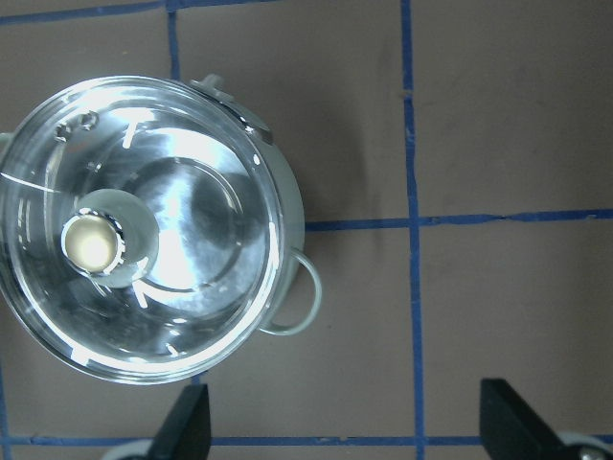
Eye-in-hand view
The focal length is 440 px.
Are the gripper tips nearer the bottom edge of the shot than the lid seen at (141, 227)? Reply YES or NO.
YES.
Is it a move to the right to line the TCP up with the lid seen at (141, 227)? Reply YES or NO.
NO.
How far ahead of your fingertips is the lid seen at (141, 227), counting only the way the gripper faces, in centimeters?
About 15.5 centimeters.
